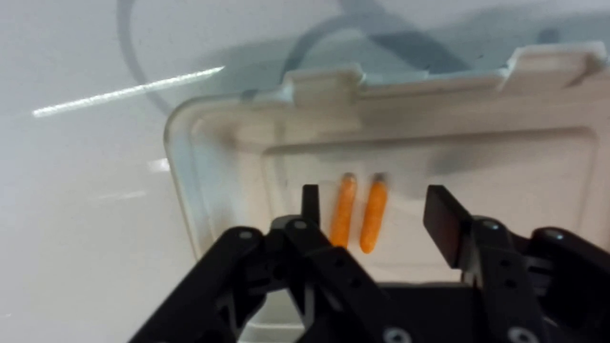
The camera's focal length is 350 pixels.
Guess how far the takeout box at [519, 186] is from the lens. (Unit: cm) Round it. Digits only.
18
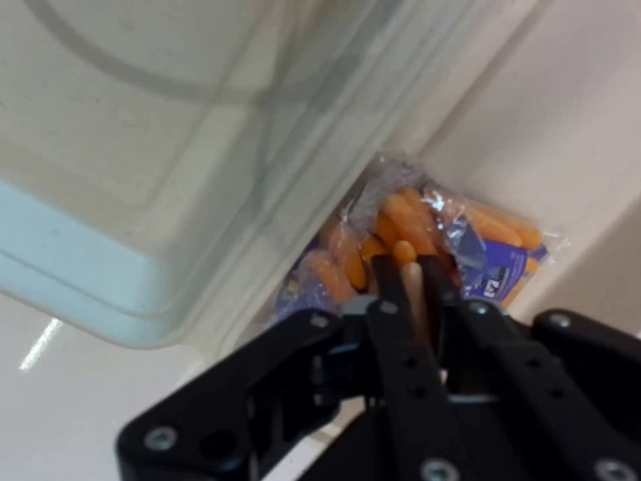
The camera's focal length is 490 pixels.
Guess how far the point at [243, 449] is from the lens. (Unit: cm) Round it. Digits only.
9
